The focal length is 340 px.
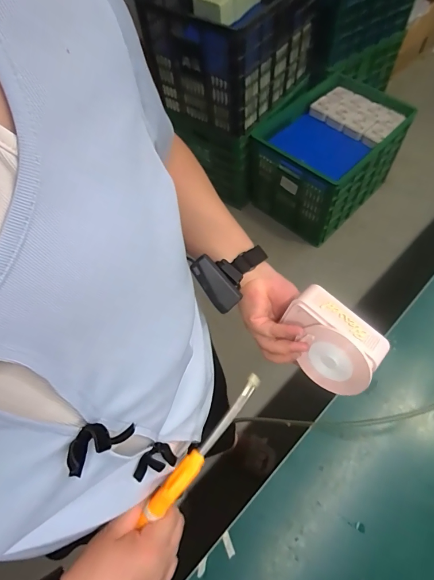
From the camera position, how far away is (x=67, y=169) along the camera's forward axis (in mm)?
205

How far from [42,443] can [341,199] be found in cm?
150.7

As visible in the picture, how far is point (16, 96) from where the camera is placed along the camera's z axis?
0.592 feet

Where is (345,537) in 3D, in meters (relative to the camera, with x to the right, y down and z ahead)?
(0.195, 0.372, 0.481)

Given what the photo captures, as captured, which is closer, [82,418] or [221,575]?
[82,418]

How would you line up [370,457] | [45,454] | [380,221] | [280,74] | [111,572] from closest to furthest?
[45,454]
[111,572]
[370,457]
[280,74]
[380,221]

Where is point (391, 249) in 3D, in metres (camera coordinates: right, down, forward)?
(0.902, -0.202, 1.695)

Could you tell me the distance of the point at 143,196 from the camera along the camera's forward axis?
0.818 ft

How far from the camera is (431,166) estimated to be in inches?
69.10

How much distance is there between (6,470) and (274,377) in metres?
1.196

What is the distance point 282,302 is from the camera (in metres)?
0.465

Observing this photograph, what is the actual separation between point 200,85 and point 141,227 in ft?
4.522

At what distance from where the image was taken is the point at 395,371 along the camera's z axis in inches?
23.87

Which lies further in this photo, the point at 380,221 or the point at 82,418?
the point at 380,221

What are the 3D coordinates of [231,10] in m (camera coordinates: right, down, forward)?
(0.070, -1.134, 1.463)

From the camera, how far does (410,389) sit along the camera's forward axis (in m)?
0.589

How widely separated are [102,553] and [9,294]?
27.1 cm

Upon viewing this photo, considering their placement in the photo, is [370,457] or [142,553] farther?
[370,457]

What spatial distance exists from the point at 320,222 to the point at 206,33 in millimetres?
807

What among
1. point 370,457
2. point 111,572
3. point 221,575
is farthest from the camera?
point 370,457

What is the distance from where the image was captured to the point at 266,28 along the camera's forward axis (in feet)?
4.368

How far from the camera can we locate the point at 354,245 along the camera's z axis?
177.5 centimetres

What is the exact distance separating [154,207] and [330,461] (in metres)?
0.503
